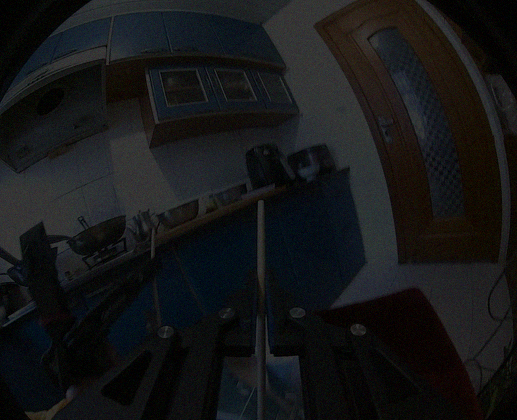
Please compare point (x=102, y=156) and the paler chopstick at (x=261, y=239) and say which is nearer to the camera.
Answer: The paler chopstick at (x=261, y=239)
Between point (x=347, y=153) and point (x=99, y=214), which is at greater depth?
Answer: Point (x=347, y=153)
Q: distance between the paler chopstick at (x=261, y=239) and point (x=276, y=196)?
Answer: 77 centimetres
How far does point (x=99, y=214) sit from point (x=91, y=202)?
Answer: 10 centimetres
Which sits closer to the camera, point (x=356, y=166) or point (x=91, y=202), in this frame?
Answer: Point (x=91, y=202)
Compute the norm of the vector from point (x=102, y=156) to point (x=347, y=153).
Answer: 163 centimetres
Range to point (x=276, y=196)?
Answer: 89 centimetres
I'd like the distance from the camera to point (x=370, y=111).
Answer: 100 centimetres
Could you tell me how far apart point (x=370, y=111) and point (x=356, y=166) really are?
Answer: 42 centimetres
